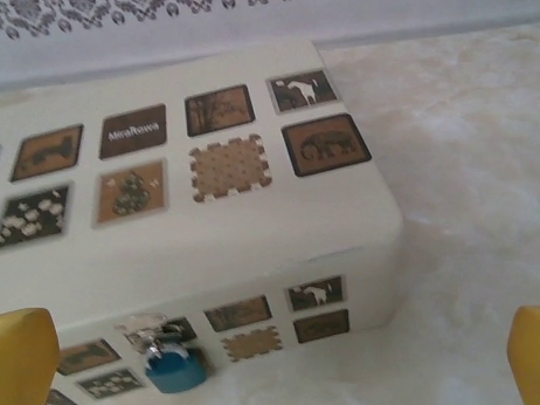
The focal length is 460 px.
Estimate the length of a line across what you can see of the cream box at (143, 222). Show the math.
Physical span ≈ 19.7 cm
Opposite edges: (115, 77), (177, 391)
Span in pixels = sqrt((177 - 115)^2 + (391 - 77)^2) = 320 px
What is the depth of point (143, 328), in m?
0.20
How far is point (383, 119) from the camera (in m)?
0.37
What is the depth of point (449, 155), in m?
0.34
